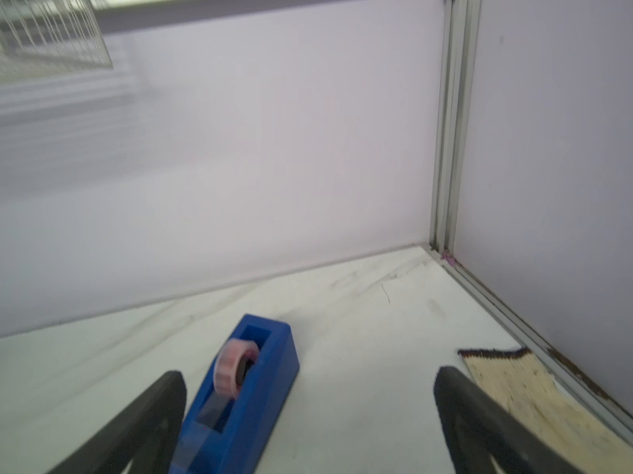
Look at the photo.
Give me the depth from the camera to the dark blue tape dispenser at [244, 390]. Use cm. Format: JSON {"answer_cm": 22.9}
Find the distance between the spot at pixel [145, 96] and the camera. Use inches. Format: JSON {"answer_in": 13.6}
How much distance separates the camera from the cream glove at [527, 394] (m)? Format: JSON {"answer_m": 0.262}
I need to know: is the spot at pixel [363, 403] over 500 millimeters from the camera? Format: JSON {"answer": false}
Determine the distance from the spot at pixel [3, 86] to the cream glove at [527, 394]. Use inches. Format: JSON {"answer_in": 26.4}
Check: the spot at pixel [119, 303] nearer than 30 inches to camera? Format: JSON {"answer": true}
